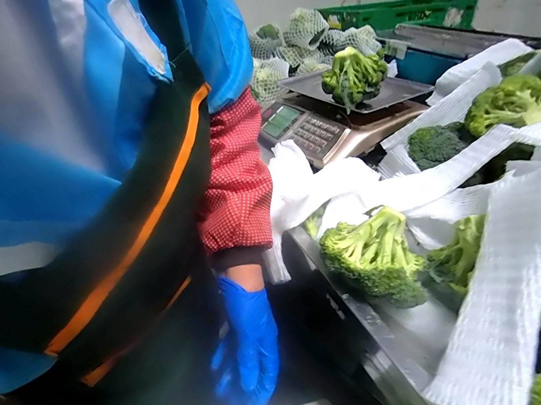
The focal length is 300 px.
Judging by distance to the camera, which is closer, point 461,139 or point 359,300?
point 359,300

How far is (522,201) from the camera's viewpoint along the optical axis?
28.5cm

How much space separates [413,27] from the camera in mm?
966

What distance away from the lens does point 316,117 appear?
71.9 centimetres

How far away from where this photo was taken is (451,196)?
17.91 inches

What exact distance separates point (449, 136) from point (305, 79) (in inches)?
23.74

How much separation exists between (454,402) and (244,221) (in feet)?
0.775

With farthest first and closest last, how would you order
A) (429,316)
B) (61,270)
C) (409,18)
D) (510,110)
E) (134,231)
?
(409,18), (510,110), (429,316), (134,231), (61,270)

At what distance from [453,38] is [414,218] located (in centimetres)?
63.3

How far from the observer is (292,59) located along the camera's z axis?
41.00 inches

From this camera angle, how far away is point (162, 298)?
0.491m

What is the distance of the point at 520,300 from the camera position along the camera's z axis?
0.782 feet

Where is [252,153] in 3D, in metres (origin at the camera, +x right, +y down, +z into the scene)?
(-0.022, -0.061, 0.373)

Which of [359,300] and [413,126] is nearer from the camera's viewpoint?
[359,300]

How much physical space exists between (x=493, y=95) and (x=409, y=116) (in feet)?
0.565

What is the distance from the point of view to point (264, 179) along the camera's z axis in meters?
0.361

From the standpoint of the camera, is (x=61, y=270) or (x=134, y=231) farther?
(x=134, y=231)

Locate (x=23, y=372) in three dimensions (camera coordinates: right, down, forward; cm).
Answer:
(-15.4, 10.6, 18.9)

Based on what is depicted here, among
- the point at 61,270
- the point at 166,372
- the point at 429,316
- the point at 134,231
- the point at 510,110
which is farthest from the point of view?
the point at 166,372

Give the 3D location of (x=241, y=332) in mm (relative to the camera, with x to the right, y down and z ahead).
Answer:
(-31, 139, 322)

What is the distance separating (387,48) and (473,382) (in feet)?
3.258

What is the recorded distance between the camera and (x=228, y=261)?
0.352 meters

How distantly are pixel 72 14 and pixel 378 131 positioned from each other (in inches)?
23.20
